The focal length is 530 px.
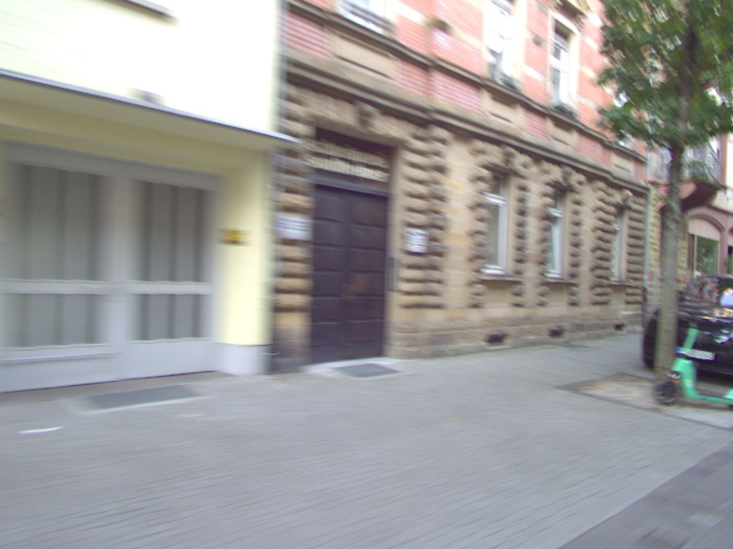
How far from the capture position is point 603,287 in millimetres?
13675

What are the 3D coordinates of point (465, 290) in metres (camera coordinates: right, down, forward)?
(1.83, 0.29, 9.84)

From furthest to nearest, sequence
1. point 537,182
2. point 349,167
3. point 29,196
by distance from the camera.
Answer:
1. point 537,182
2. point 349,167
3. point 29,196

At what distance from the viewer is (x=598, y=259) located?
13338mm

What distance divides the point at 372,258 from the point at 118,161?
13.5 ft

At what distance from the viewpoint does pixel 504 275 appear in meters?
10.5

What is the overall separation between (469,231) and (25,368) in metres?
7.24

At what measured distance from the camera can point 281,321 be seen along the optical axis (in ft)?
23.7

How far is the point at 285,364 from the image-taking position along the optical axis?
7.17 meters

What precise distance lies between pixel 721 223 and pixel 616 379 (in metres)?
16.8

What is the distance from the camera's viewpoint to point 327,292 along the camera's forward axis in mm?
8102

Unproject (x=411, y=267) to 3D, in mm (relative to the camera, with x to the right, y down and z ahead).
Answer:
(758, -116, 8961)

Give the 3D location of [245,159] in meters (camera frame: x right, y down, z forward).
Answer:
(-1.57, -1.43, 6.84)

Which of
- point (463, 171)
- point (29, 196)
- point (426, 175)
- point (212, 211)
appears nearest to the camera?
point (29, 196)

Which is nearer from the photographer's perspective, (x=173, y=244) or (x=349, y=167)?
(x=173, y=244)

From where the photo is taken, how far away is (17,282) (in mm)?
5548

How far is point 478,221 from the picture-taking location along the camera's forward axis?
32.5 ft

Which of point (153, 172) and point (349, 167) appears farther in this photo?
point (349, 167)

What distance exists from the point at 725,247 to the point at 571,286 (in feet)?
43.1

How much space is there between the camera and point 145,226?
21.1ft

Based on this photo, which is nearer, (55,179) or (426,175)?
(55,179)

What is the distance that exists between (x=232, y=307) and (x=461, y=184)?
4.86 m

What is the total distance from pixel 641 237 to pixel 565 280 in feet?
15.6
